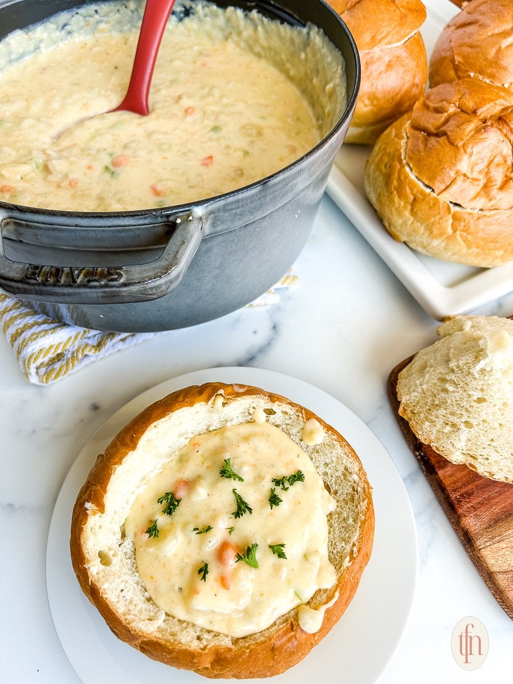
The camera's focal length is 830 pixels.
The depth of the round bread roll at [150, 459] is 381 millimeters.
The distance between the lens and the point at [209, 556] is 355 millimeters.
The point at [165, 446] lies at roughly 385 millimeters from the camera.
